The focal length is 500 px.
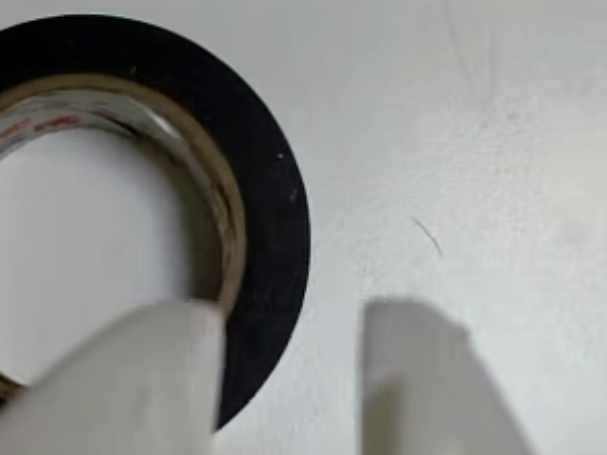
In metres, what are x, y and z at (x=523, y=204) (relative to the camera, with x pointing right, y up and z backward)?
(0.061, 0.006, -0.144)

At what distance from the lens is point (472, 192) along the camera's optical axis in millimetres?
141

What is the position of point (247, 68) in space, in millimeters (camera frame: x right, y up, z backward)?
(-15, 42, -130)

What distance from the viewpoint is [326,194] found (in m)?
0.13

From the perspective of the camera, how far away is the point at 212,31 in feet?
0.42

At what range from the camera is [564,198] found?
146 mm

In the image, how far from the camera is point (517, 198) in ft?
0.47

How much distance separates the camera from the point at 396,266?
5.41 inches

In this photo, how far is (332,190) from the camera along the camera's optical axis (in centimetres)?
13.4

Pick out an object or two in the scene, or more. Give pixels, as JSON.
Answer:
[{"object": "black tape roll", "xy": [79, 223]}]

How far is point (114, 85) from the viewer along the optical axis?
11.4cm
